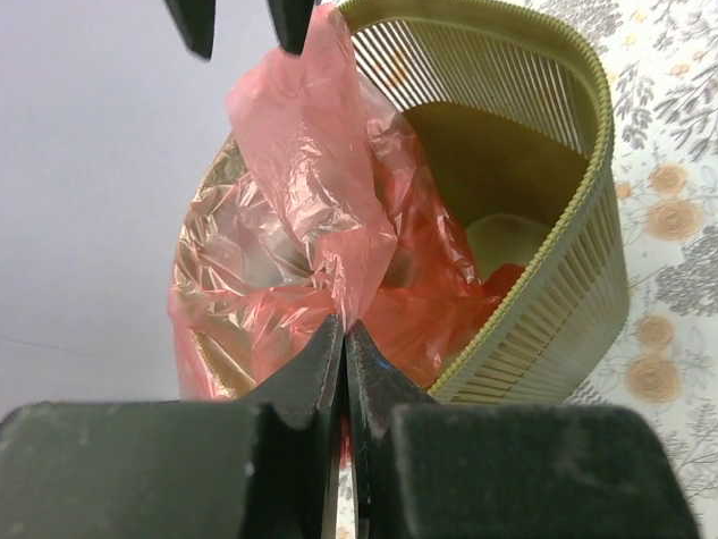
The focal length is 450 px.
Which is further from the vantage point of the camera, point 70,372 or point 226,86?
point 226,86

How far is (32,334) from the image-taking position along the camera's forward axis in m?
0.538

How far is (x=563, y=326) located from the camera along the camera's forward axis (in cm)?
25.7

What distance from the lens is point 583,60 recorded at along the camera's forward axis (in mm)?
184

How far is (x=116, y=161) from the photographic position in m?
0.613

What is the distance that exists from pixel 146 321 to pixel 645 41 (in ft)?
2.349

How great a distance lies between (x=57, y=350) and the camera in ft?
1.830

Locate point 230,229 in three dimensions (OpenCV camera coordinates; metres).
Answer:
(-0.088, -0.027, 0.305)

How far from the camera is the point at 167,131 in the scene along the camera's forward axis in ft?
2.199

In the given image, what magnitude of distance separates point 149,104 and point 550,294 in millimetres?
648

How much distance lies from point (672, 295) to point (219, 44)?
2.411ft

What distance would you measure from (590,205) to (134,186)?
62.5cm

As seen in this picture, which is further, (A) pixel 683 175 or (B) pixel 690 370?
(A) pixel 683 175

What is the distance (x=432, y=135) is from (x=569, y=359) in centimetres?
21.4

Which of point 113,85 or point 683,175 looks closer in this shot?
point 683,175

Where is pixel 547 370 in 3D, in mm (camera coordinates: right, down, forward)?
(124, 67, 294)

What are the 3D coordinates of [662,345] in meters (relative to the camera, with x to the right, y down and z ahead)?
(0.263, 0.066, 0.386)

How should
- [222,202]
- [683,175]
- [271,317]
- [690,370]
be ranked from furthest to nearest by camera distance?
[683,175] > [690,370] > [222,202] > [271,317]

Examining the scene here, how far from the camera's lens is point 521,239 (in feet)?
1.612

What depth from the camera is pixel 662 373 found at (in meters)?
0.380

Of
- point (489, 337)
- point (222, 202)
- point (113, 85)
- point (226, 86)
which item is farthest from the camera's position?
point (226, 86)

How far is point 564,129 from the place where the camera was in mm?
263

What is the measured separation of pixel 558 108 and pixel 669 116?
28.0cm
